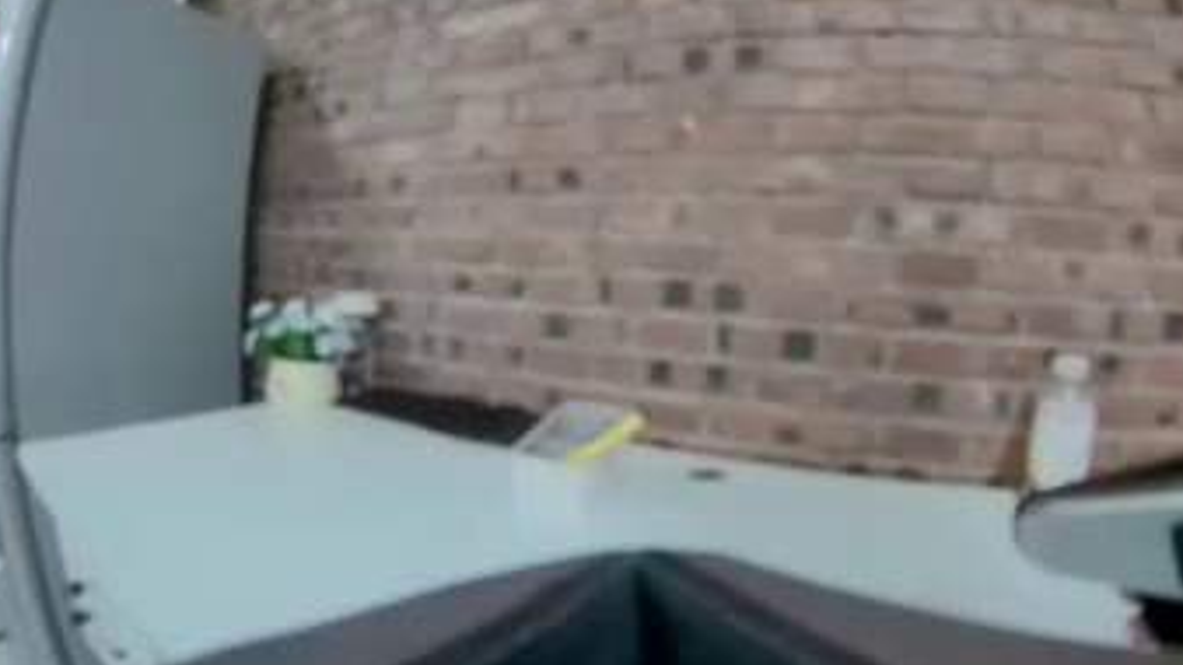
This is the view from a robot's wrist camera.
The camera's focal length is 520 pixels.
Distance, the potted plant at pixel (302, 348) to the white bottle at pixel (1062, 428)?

About 42.2 inches.

